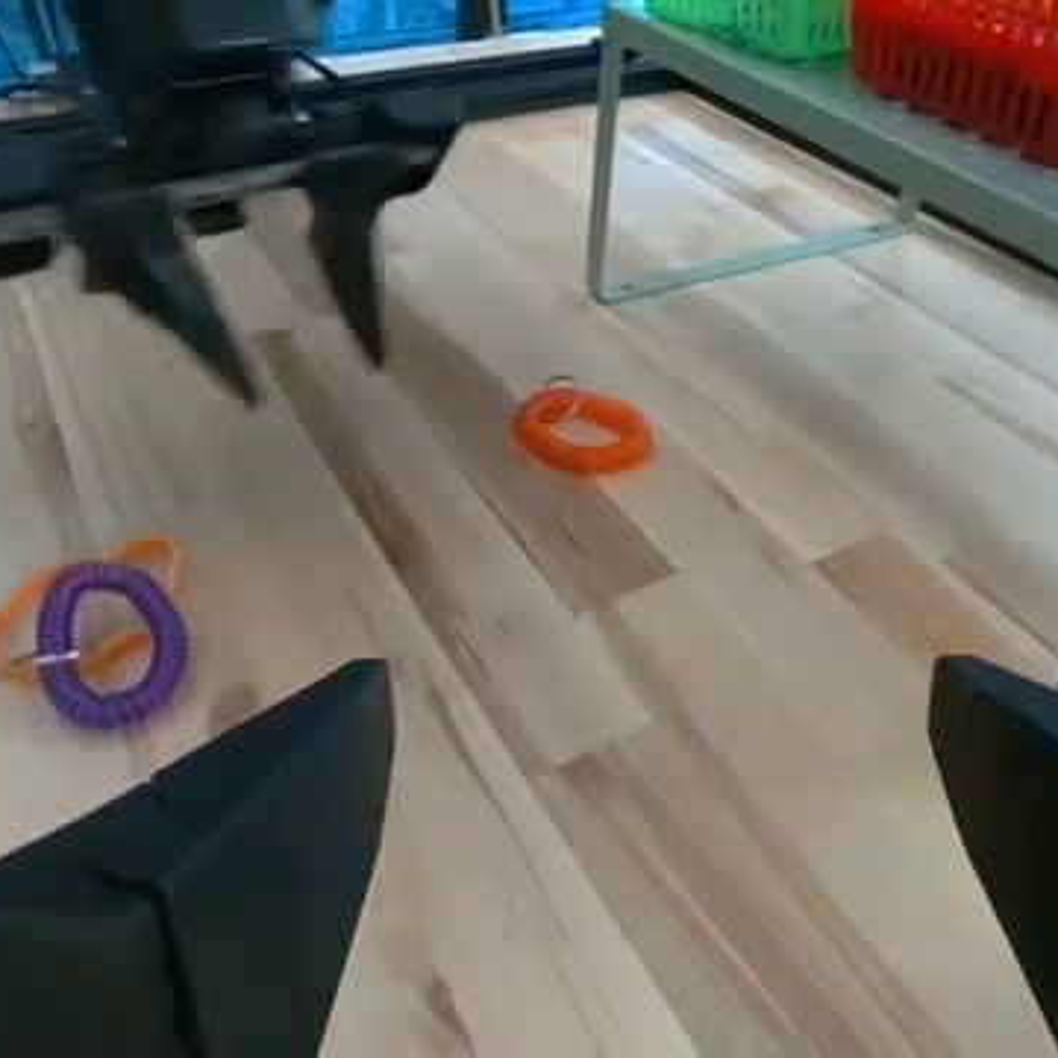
**Set the gripper width for the purple coil at (98, 709): how wide is it (centimeters)? Roughly is fine.**
The purple coil at (98, 709) is roughly 4 cm across.

**Who's closer to the camera, the red basket or the orange coil at (151, 553)?**
When the red basket and the orange coil at (151, 553) are compared by distance to the camera, the closer is the red basket.

**How far from the camera would you say the purple coil at (98, 709) is (centimeters)? Roughly is fine.**
The distance between the lens and the purple coil at (98, 709) is 27 cm.

